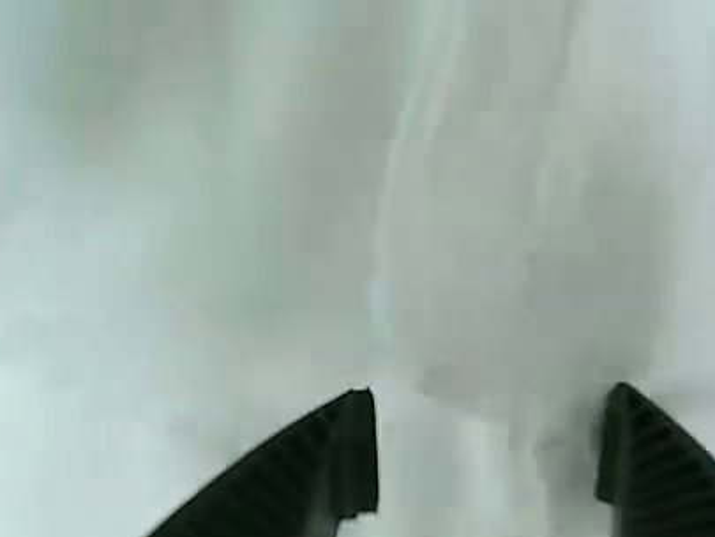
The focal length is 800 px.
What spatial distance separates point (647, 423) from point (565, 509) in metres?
0.032

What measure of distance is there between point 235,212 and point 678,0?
0.250ft

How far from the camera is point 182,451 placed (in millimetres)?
151

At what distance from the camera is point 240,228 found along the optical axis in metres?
0.134

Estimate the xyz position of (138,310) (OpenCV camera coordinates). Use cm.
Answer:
(-3.8, 0.7, 14.1)

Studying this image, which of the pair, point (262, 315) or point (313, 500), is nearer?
point (313, 500)

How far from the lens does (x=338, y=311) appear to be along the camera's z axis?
0.139 m

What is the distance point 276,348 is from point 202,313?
14mm

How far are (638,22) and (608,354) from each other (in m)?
0.055

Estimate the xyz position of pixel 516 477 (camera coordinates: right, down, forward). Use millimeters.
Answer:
(28, 37, 140)

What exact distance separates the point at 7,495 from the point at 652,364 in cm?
12.3

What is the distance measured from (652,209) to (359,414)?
0.058 meters

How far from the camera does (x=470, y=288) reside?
0.136m

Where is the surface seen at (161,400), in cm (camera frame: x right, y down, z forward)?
(-3.5, 2.4, 14.7)

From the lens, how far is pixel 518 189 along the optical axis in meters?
0.129

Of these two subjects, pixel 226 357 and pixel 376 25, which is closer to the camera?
pixel 376 25

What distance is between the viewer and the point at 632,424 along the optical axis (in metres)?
0.116

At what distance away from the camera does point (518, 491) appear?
0.141 metres

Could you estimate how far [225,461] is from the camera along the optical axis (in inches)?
5.96

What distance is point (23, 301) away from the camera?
14.2cm

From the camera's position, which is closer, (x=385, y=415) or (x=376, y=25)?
(x=376, y=25)
